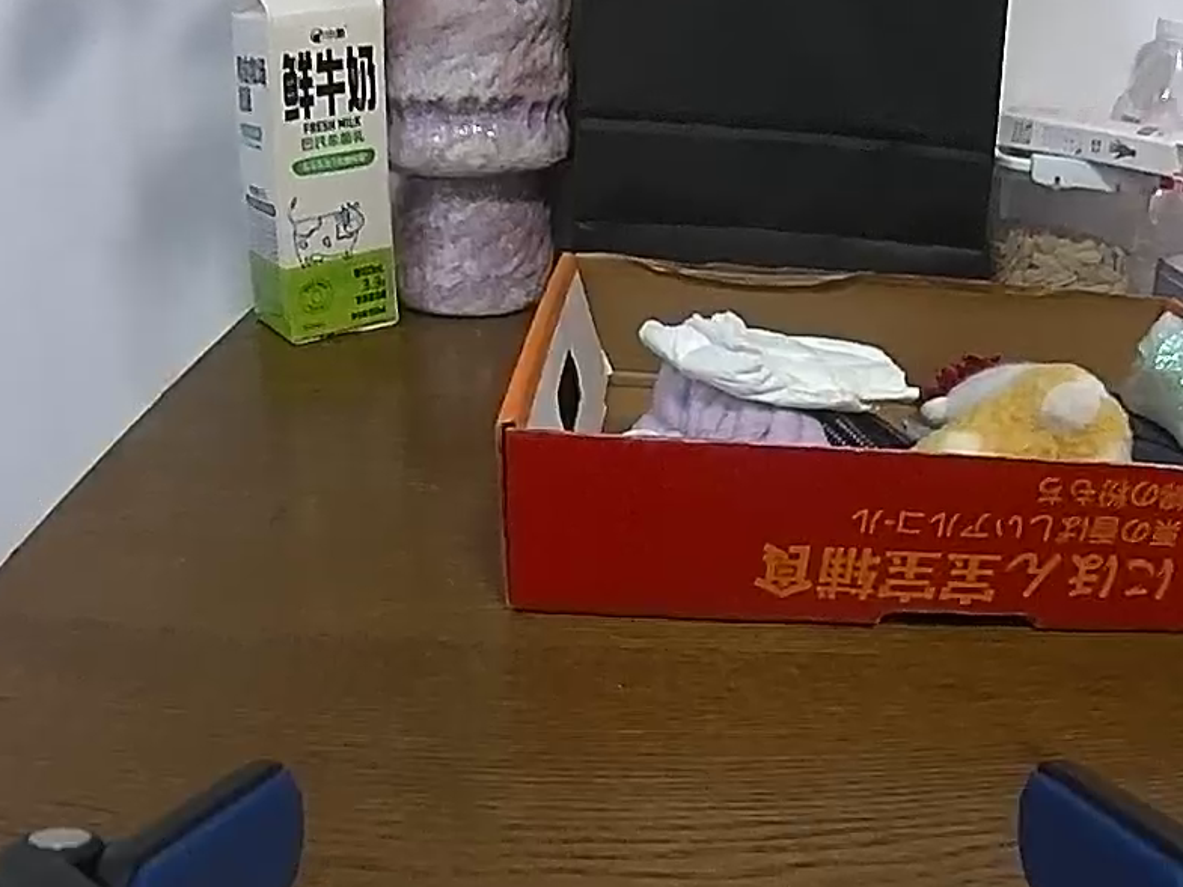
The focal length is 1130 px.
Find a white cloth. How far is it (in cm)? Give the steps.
Pixel: (781, 369)
Opposite edges: (640, 333), (914, 397)
Apparent size = sqrt((914 - 640)^2 + (397 - 333)^2) = 281 px
Physical size ≈ 11.6 cm
Depth = focal length * physical size / apparent size = 1130 * 11.6 / 281 = 46.6 cm
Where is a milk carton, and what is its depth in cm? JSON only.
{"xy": [311, 70], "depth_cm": 57.5}
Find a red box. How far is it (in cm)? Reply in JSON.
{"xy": [612, 526], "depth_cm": 37.2}
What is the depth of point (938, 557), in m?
0.38
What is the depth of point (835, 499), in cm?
36.5
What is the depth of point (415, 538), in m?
0.44
